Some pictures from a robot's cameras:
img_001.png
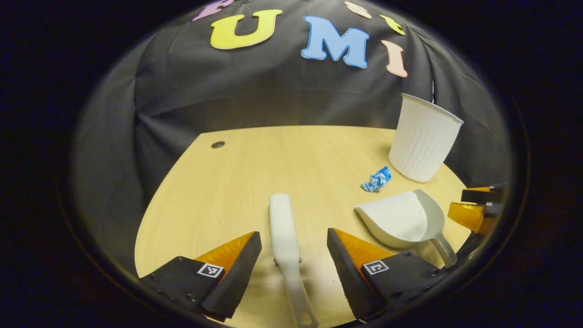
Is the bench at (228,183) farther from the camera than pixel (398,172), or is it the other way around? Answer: pixel (398,172)
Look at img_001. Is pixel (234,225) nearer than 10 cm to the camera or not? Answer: No
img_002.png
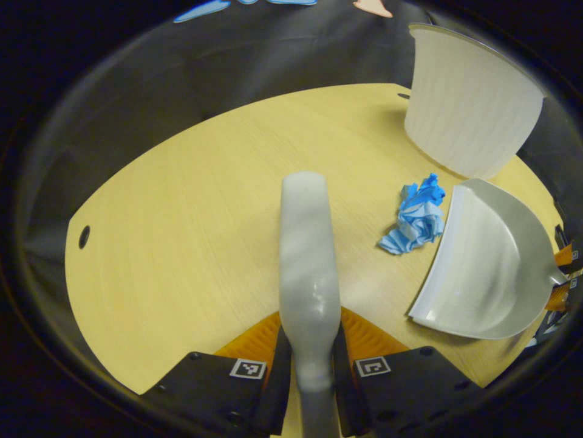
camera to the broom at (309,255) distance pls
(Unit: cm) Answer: 11.4
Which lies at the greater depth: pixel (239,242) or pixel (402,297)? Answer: pixel (239,242)
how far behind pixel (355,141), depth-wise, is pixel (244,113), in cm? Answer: 8.4
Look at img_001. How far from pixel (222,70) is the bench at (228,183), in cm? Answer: 52.1
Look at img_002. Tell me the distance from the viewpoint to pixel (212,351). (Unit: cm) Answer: 12.4
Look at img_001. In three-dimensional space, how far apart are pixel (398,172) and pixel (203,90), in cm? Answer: 83.4
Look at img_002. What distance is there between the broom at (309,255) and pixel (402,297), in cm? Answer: 10.4
